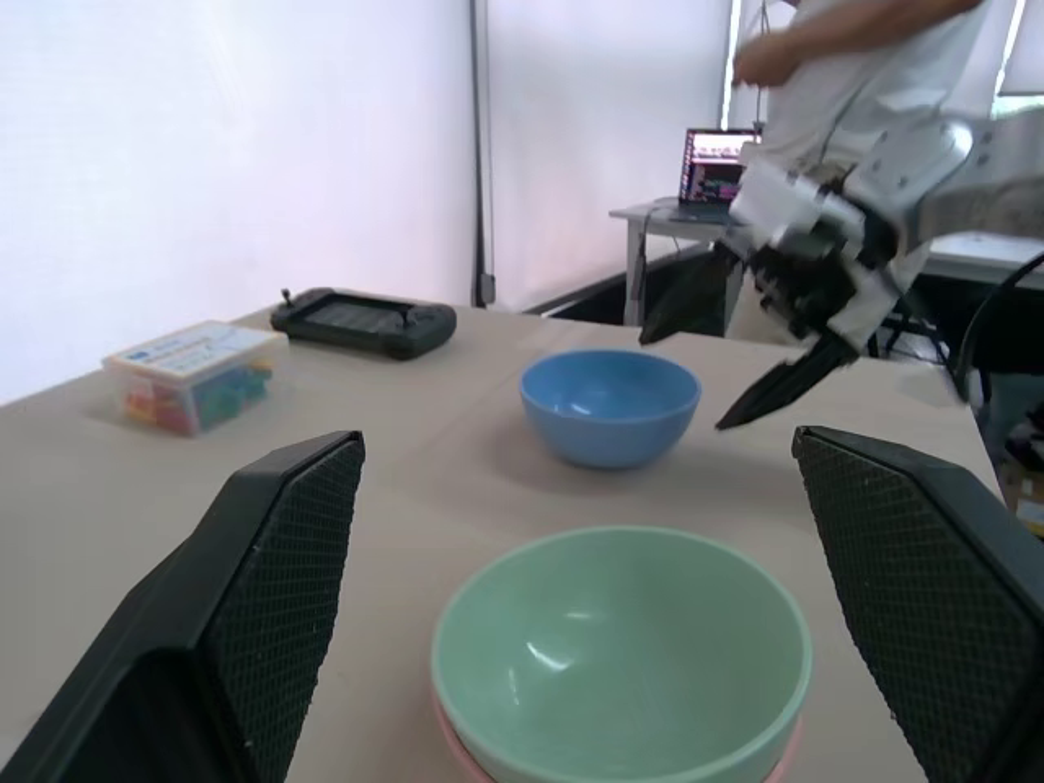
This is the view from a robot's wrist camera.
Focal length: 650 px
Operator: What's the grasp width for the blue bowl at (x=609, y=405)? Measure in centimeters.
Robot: 11.5 centimeters
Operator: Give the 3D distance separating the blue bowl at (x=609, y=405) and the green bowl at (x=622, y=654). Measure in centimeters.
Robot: 25.6 centimeters
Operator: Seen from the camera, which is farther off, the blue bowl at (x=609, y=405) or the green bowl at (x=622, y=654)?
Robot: The blue bowl
